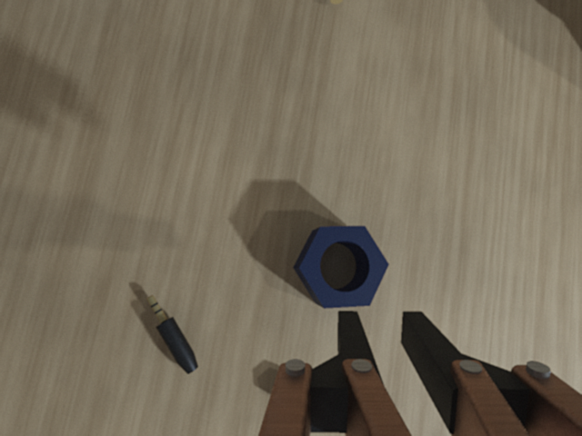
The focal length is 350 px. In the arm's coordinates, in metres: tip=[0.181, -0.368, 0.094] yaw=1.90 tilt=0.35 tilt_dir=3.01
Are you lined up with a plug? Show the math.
Plug: pixel (174, 339)
Spot straight below the gripper: (327, 303)
Gap right in the picture ≈ -0.075 m
Gap up in the picture ≈ -0.015 m
Picture right, in the arm's axes = (cos(yaw), sin(yaw)) = (cos(1.90), sin(1.90)) = (-0.323, 0.946)
Picture up, in the arm's axes = (-sin(yaw), cos(yaw)) = (-0.946, -0.323)
Move = gap right · picture right + gap up · picture up = -0.075 · (-0.323, 0.946) + (-0.015) · (-0.946, -0.323) = (0.038, -0.066) m
Goal = tip + move = (0.181, -0.368) + (0.038, -0.066) = (0.219, -0.434) m
Length of the move = √(0.038² + (-0.066)²) = 0.076 m
Lined up (within 0.02 m)? 0.076 ≥ 0.02, so no
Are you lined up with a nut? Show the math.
Nut: pixel (362, 277)
Spot straight below the gripper: (327, 303)
Gap right in the picture ≈ 0.015 m
Gap up in the picture ≈ 0.014 m
Picture right, in the arm's axes = (cos(yaw), sin(yaw)) = (cos(1.90), sin(1.90)) = (-0.323, 0.946)
Picture up, in the arm's axes = (-sin(yaw), cos(yaw)) = (-0.946, -0.323)
Move = gap right · picture right + gap up · picture up = 0.015 · (-0.323, 0.946) + 0.014 · (-0.946, -0.323) = (-0.018, 0.010) m
Goal = tip + move = (0.181, -0.368) + (-0.018, 0.010) = (0.163, -0.358) m
Length of the move = √((-0.018)² + 0.010²) = 0.021 m
Lined up (within 0.02 m)? 0.021 ≥ 0.02, so no
